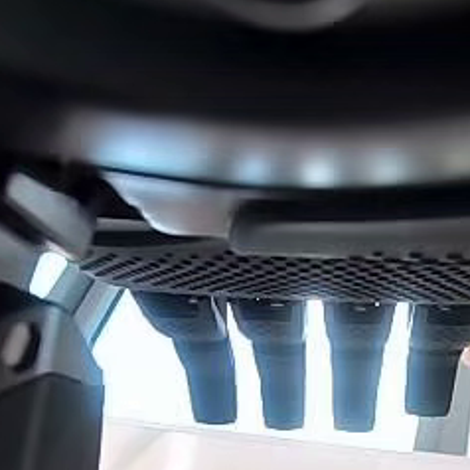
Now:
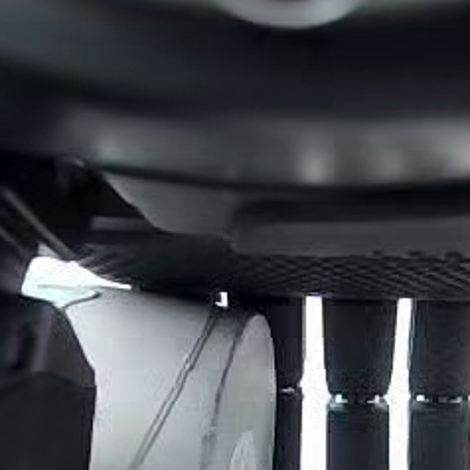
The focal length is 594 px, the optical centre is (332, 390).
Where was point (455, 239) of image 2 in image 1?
on the gripper
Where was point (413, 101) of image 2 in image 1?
on the gripper
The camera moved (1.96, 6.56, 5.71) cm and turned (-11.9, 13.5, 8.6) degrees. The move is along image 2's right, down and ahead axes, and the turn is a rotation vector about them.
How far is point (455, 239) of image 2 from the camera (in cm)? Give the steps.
Same point in image 1: it moves with the camera, so can't triangulate
Depth ≈ 6.3 cm
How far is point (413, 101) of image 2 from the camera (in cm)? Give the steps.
Same point in image 1: it moves with the camera, so can't triangulate
Depth ≈ 4.9 cm
